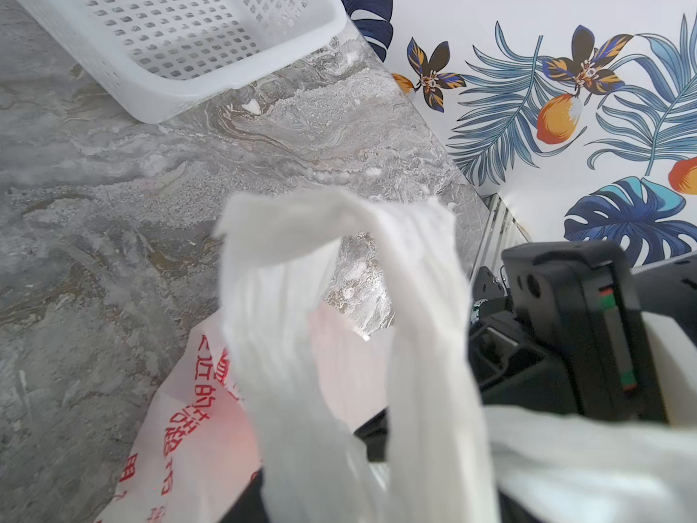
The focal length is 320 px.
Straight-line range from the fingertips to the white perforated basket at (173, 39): 16.2 in.
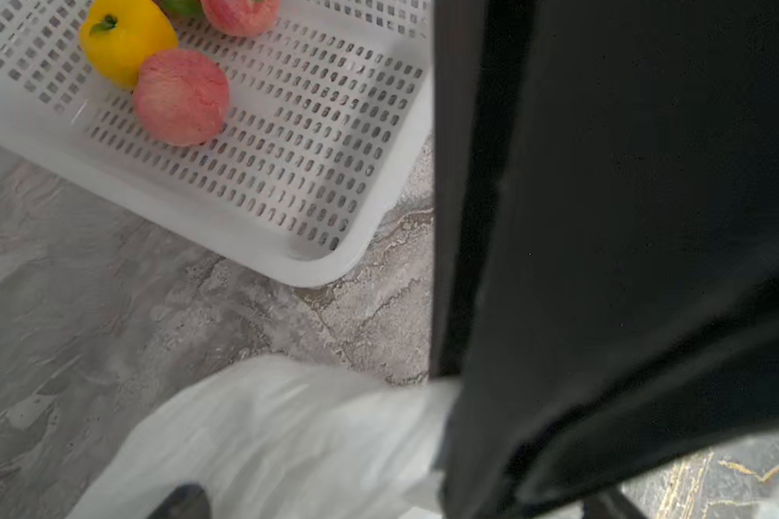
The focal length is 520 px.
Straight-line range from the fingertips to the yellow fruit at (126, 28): 17.1 in.
